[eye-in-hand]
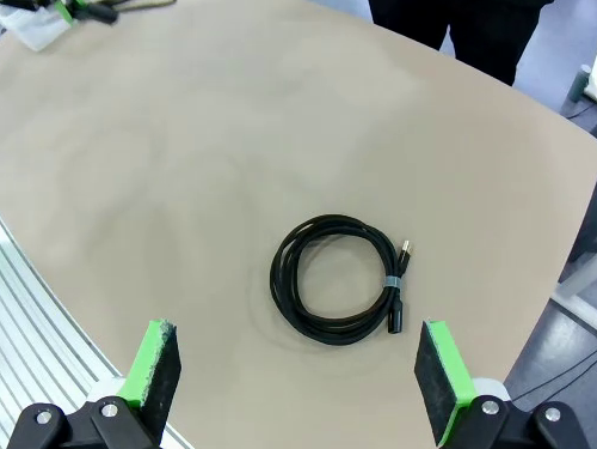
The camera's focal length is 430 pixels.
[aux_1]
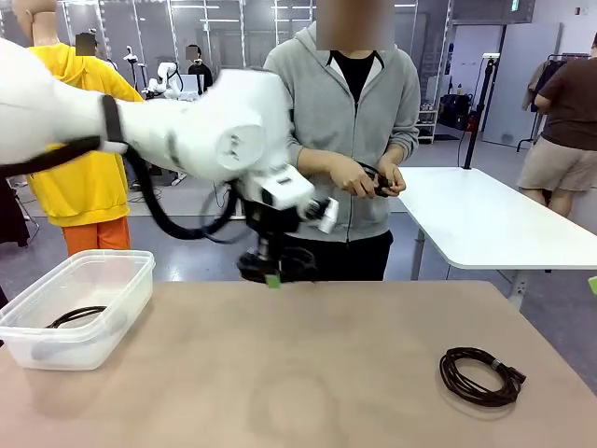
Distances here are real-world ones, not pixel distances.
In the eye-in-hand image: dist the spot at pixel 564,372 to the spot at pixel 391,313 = 1.083 metres
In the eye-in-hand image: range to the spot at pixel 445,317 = 0.422 metres
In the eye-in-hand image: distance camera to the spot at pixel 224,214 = 0.506 metres
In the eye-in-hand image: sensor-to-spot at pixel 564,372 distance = 1.118 metres
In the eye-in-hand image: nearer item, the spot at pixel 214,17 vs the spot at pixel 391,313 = The spot at pixel 391,313
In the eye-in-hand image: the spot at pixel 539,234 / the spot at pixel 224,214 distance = 0.372 metres
